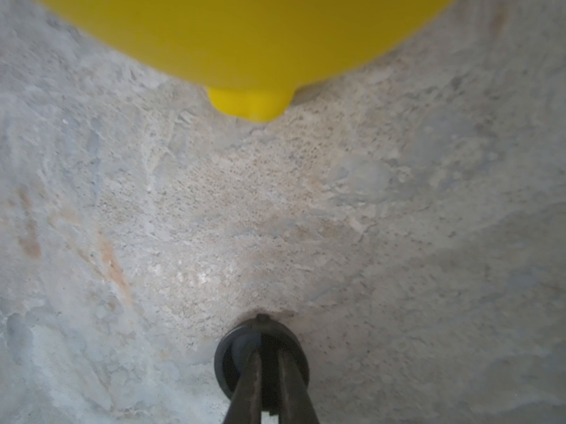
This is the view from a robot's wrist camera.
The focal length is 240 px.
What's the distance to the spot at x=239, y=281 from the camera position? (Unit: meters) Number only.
0.095

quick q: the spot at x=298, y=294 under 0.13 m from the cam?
Yes.

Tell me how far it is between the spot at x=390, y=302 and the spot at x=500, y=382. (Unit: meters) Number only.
0.047

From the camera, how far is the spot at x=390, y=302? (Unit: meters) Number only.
0.090

